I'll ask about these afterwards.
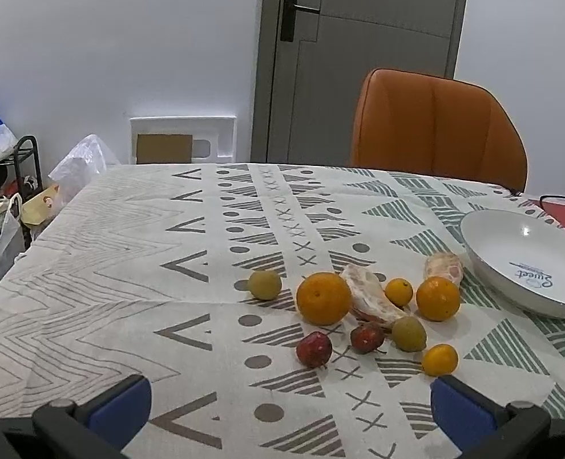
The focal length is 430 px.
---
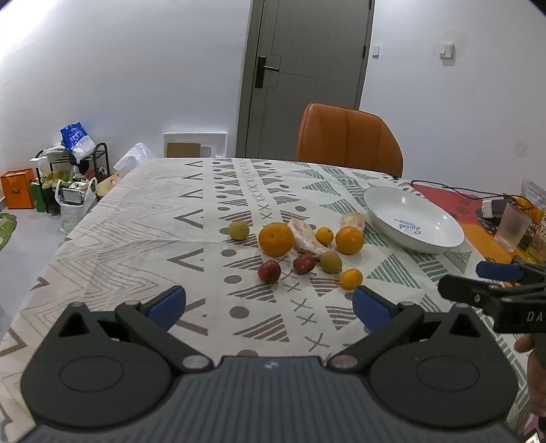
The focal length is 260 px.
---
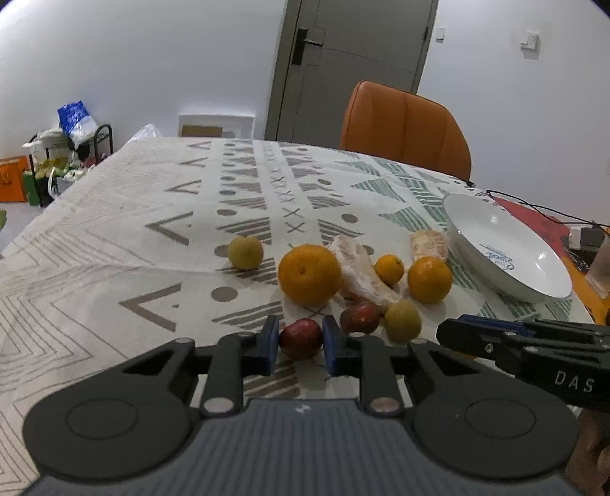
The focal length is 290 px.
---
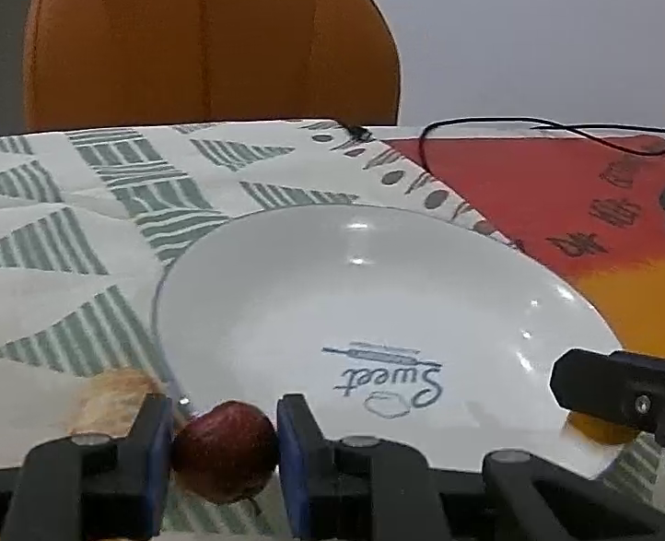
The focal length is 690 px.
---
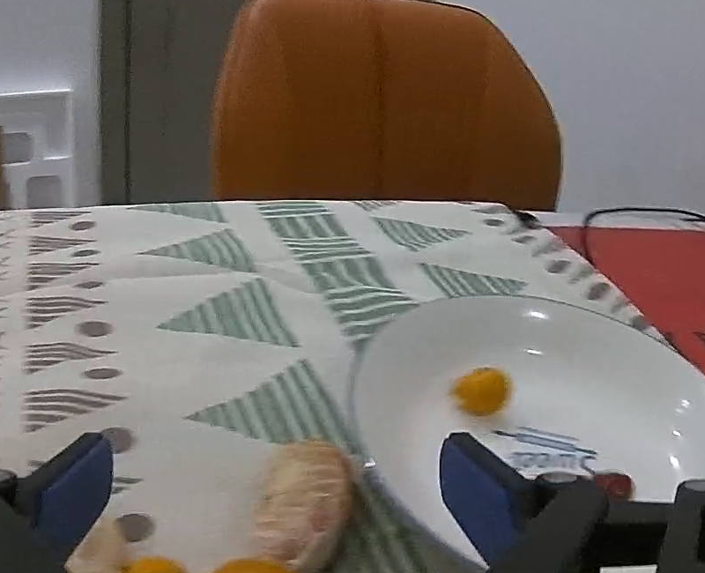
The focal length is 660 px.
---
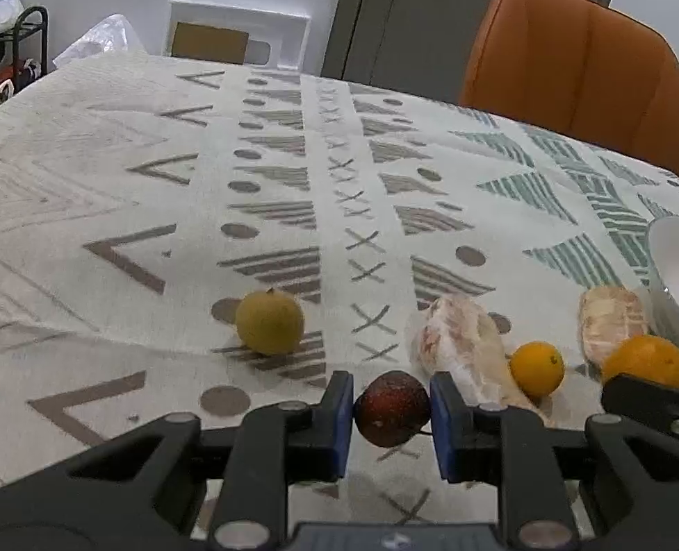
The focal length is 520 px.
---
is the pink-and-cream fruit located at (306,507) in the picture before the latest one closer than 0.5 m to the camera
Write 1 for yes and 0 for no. 1
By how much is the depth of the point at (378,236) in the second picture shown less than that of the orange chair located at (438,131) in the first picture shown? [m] 0.569 m
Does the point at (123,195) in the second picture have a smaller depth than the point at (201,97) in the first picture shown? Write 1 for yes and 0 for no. 1
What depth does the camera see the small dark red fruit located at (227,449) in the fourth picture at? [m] approx. 0.128 m
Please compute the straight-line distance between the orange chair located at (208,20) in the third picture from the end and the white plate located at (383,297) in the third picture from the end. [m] approx. 0.553 m
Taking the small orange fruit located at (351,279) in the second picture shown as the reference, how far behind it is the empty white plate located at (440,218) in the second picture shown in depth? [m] approx. 0.152 m
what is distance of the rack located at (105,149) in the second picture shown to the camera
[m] approx. 1.516 m
